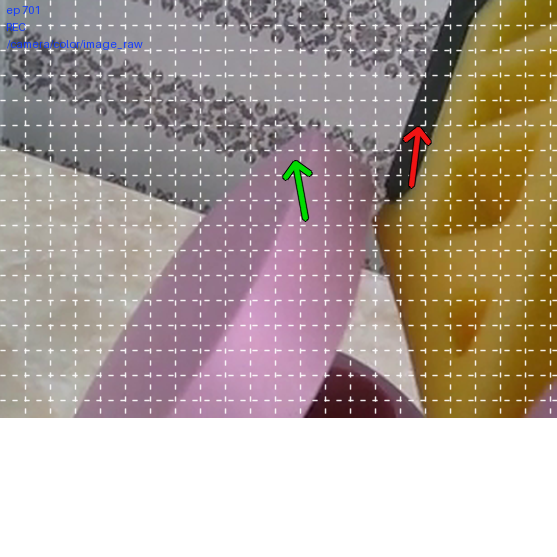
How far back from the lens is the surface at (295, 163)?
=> ~74 mm.
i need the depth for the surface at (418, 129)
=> ~81 mm.
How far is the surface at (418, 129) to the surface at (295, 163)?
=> ~16 mm.
